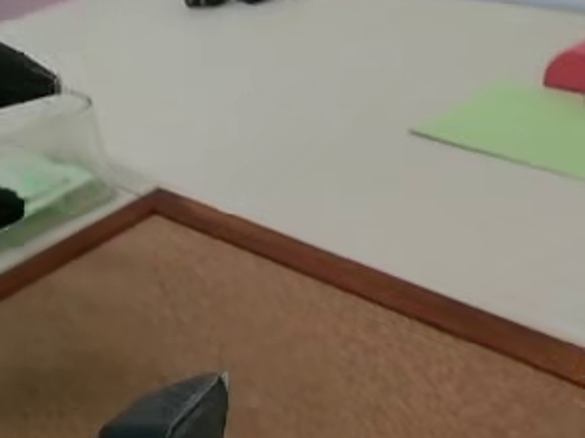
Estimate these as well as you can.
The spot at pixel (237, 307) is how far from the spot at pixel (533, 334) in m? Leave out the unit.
0.118

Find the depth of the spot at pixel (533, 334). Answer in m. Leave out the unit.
0.285

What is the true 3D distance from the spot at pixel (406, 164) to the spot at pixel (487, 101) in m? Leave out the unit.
0.099

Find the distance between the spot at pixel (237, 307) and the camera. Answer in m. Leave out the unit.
0.326

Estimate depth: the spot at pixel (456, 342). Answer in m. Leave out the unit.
0.290

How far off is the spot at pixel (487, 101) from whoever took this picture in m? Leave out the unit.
0.512

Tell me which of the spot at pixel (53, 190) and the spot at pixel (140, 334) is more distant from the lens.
spot at pixel (53, 190)

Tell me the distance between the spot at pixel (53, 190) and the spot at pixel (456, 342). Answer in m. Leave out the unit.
0.248

